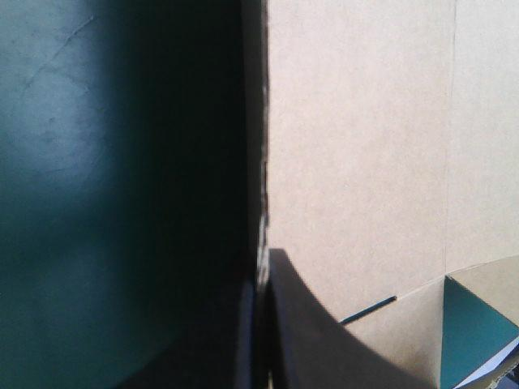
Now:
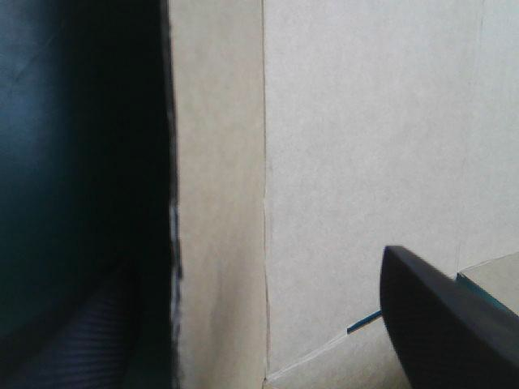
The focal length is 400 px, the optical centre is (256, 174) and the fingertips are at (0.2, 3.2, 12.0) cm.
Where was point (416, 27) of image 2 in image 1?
[390, 42]
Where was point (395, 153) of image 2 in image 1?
[375, 157]
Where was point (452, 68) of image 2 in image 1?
[428, 79]
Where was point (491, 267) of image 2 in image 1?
[480, 270]
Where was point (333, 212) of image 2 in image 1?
[318, 210]
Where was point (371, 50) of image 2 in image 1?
[347, 62]
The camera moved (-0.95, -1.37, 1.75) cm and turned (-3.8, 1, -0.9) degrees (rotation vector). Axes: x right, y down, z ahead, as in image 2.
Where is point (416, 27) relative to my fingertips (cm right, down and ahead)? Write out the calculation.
In image 1: (390, 42)
Lens distortion: small
Corrected for the turn = (390, 42) rotated by (3.8, -1, 0.9) degrees = (388, 15)
Shift in x = 388 - 416 = -28 px
Pixels from centre = 388 - 256 = 132 px
Depth = (focal length × move right - pixels from centre × move ahead) / shift = (400 × (-0.95) - 132 × 1.75) / (-28) = (-380 - 231) / (-28) = -611 / (-28) = 21.8 cm
Right of the camera ≈ 8.6 cm
Down from the camera ≈ -7.9 cm
From the fingertips = (right, down, depth) - fingertips = (8.6, -7.9, 21.8) - (0.2, 3.2, 12.0) = (8.4, -11.1, 9.8) cm
Is that point where the fingertips would close? no
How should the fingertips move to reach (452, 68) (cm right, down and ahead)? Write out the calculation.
In image 1: (428, 79)
Lens distortion: small
Corrected for the turn = (428, 79) rotated by (3.8, -1, 0.9) degrees = (424, 54)
Shift in x = 424 - 452 = -28 px
Pixels from centre = 424 - 256 = 168 px
Depth = (focal length × move right - pixels from centre × move ahead) / shift = (400 × (-0.95) - 168 × 1.75) / (-28) = (-380 - 294) / (-28) = -674 / (-28) = 24.1 cm
Right of the camera = (x - centre x) × depth / focal length = (452 - 256) × 24.1 / 400 = 11.8 cm
Down from the camera = (y - centre y) × depth / focal length = (68 - 174) × 24.1 / 400 = -6.4 cm
From the fingertips = (right, down, depth) - fingertips = (11.8, -6.4, 24.1) - (0.2, 3.2, 12.0) = (11.6, -9.6, 12.1) cm
Is that point where the fingertips would close? no
